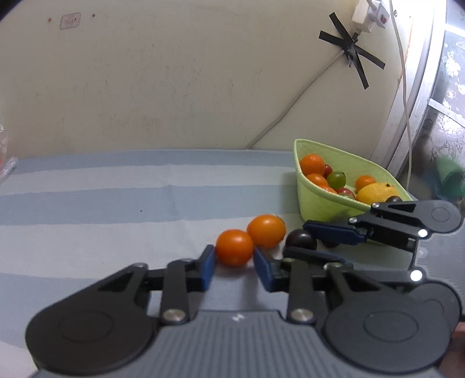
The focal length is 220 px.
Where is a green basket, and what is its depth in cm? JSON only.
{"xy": [314, 203], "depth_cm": 20.5}
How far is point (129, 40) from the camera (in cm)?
21.4
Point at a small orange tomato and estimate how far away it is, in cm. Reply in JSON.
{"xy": [234, 248], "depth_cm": 15.2}
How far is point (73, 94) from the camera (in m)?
0.224
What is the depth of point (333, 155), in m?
0.322
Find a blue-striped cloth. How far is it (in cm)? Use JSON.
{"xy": [116, 203], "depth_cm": 19.8}
